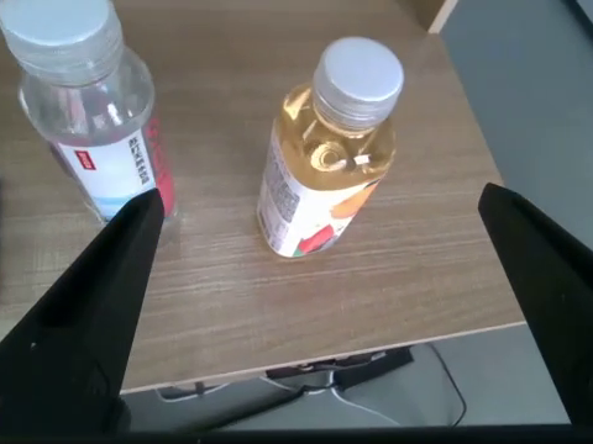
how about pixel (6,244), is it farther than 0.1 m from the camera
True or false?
True

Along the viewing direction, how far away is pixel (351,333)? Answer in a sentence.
The range from the camera to pixel (351,333) is 32.7 cm.

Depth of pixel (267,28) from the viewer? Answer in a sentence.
Relative to the camera, pixel (267,28) sits at a depth of 43.5 cm.

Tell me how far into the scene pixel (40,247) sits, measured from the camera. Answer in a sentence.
Relative to the camera, pixel (40,247) sits at a depth of 30.1 cm.

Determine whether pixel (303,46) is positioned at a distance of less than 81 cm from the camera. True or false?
True

